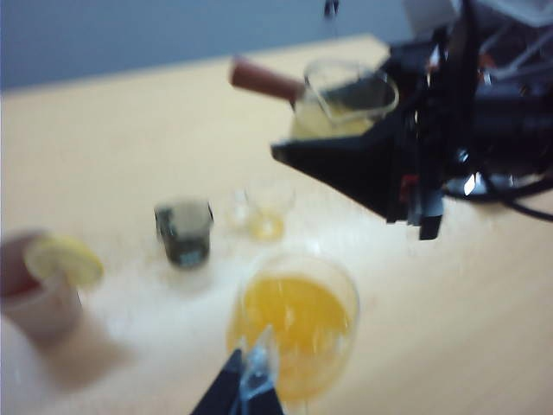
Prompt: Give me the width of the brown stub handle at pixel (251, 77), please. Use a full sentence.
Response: The brown stub handle at pixel (251, 77) has a width of 0.014 meters.

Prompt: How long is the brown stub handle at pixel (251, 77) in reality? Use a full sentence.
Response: The longest measurement of the brown stub handle at pixel (251, 77) is around 0.048 meters.

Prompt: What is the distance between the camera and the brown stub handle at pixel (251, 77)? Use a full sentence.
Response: The estimated depth of the brown stub handle at pixel (251, 77) from the camera is 0.251 meters.

